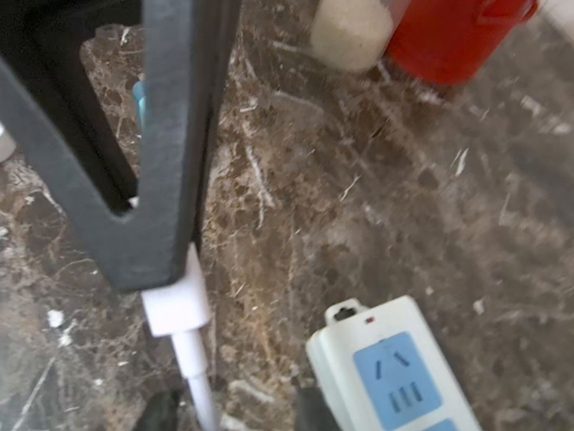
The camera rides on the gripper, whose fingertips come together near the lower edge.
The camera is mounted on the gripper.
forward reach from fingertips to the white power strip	6.7 cm.
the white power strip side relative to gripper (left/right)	Right.
